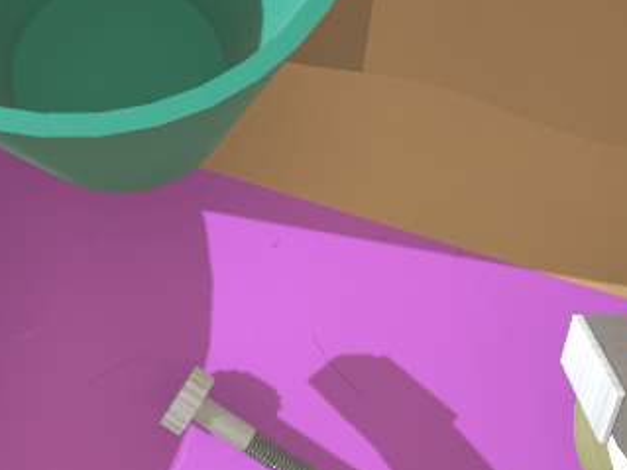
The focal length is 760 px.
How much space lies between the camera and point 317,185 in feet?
0.619

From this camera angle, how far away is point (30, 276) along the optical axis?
0.569ft

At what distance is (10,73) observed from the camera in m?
0.175

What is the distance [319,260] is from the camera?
0.609ft

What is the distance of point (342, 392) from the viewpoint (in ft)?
0.596

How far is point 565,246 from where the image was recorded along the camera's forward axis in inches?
7.77

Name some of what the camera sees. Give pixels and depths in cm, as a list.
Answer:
- bolt [238, 435]: 16.6 cm

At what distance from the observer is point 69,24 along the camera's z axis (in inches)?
7.09
